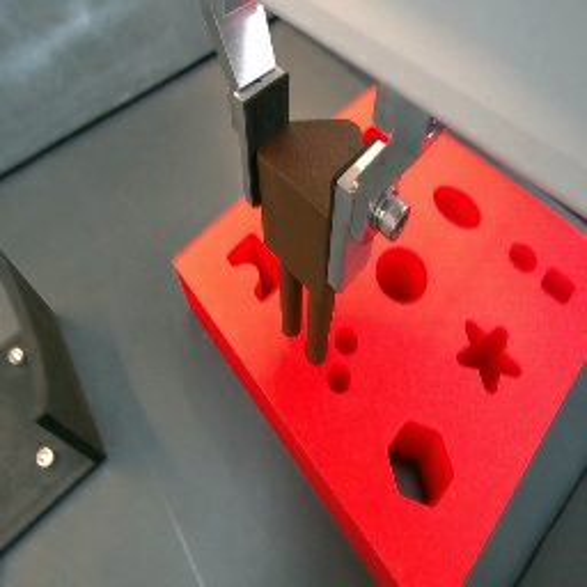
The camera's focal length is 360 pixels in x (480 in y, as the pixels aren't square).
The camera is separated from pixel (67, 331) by 30.2 centimeters.
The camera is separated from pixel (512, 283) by 24.3 centimeters.
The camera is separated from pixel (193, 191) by 36.3 centimeters.
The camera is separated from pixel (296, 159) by 13.9 centimeters.
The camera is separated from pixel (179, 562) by 22.7 centimeters.
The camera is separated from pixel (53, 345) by 26.4 centimeters.
